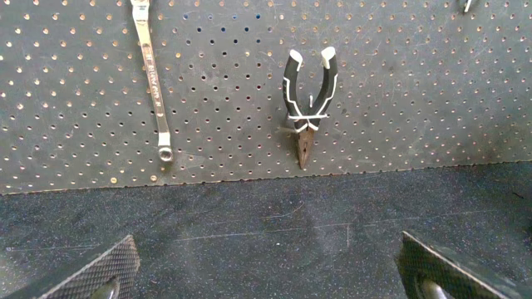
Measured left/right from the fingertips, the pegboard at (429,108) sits 9 in to the right.
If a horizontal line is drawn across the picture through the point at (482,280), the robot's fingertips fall above it.
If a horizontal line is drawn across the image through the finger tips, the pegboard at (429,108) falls above it.
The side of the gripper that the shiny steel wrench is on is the left.
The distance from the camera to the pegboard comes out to 14 in.
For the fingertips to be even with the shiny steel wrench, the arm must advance 9 in.
